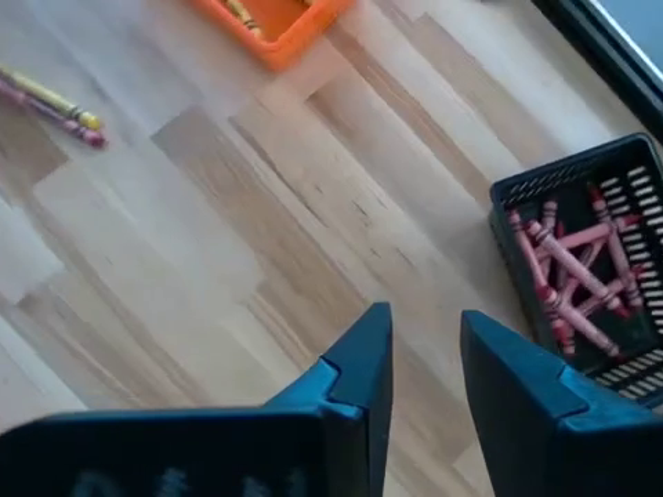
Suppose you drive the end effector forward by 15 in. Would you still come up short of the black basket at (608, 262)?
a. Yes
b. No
b. No
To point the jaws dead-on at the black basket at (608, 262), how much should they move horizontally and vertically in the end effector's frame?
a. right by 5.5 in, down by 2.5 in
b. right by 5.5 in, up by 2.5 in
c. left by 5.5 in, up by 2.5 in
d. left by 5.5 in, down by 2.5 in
a. right by 5.5 in, down by 2.5 in
